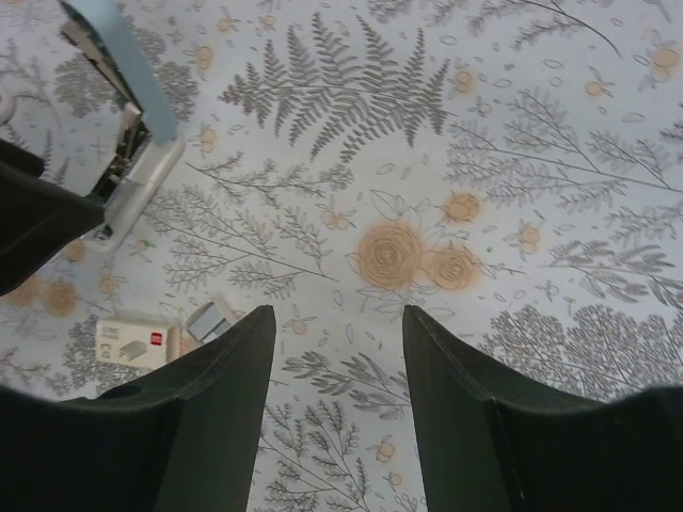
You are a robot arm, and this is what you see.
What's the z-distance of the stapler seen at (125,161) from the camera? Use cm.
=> Somewhere near 27.6 cm.
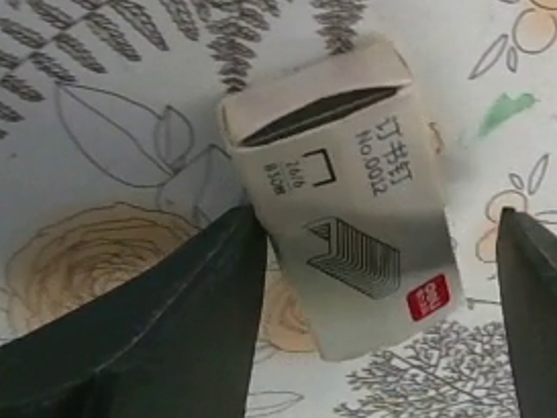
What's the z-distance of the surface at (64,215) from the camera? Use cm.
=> Somewhere near 14.4 cm.
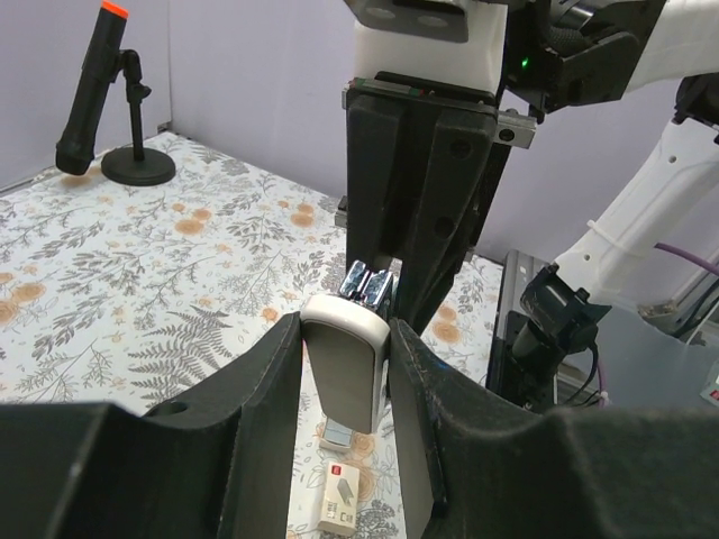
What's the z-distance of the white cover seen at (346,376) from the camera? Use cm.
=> Somewhere near 14.6 cm.
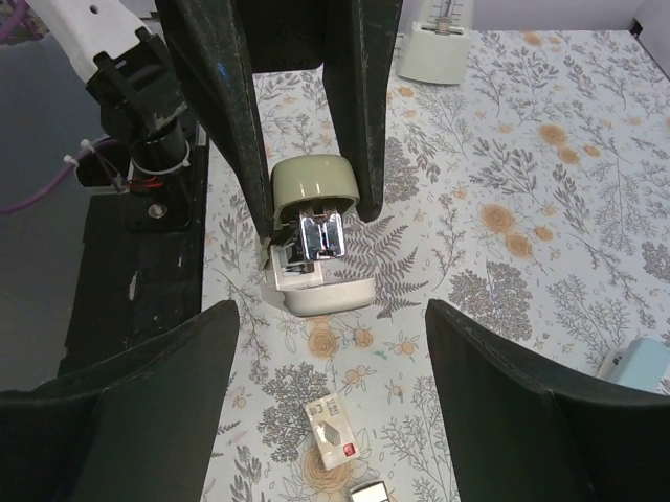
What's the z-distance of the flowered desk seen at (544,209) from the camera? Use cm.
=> Somewhere near 49.4 cm.
